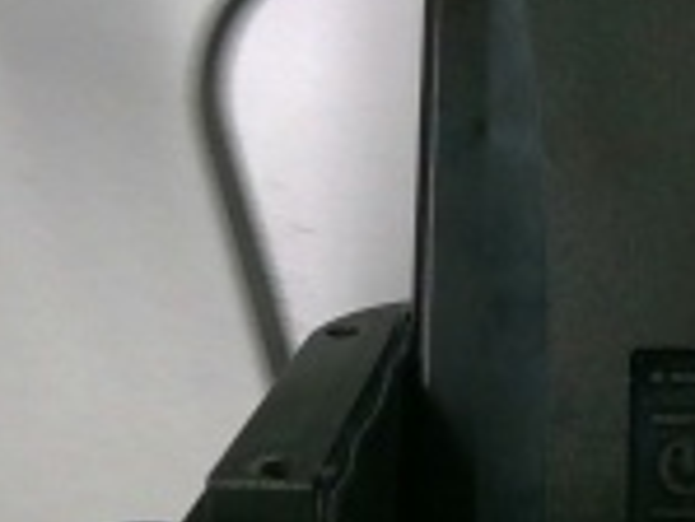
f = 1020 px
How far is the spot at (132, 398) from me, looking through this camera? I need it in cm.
12.7 cm
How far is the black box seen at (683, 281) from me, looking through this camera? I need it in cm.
7.5 cm
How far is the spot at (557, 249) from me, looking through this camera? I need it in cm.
7.7 cm
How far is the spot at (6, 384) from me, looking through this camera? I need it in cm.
13.1 cm
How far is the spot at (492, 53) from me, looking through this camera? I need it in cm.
8.1 cm
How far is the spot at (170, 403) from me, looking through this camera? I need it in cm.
12.7 cm
